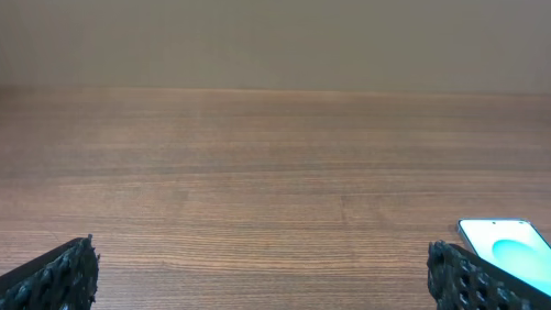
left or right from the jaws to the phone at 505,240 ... right
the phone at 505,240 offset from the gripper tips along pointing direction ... 0.175 meters
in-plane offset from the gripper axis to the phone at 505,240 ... 0.214 meters to the right; 0.156 meters down
